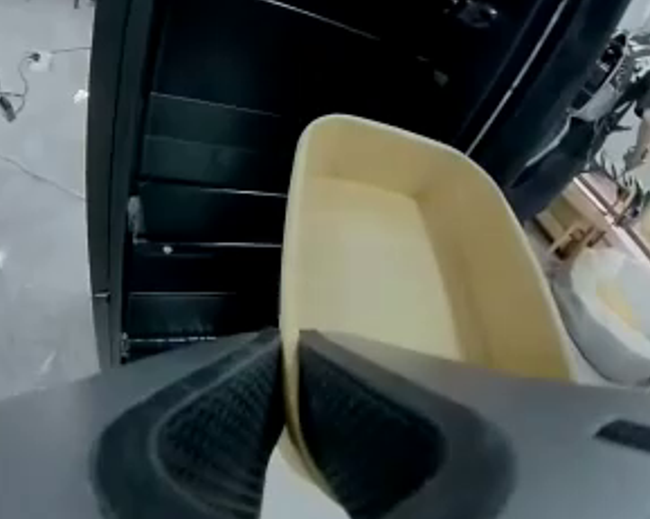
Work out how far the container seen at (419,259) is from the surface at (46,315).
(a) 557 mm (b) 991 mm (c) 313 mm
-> b
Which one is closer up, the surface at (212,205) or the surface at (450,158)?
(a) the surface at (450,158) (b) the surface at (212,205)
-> a
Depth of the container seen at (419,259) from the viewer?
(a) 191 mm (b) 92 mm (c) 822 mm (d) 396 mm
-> a
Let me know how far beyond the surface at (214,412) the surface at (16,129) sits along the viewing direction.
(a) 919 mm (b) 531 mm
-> a
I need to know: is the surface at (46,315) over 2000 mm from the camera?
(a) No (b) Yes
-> a
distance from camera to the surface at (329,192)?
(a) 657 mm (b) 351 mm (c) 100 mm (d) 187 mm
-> d
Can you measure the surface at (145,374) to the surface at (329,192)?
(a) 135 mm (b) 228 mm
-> a
